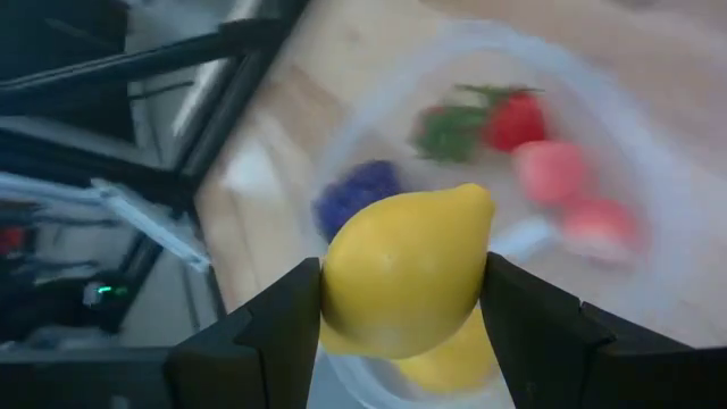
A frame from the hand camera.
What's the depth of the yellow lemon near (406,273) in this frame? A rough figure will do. Depth: 9 centimeters.
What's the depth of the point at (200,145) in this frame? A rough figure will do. Depth: 44 centimeters.
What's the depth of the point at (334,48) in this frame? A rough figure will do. Depth: 33 centimeters.
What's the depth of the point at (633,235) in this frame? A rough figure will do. Depth: 16 centimeters.
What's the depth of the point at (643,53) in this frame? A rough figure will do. Depth: 17 centimeters.
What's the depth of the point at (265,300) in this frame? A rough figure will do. Depth: 8 centimeters.
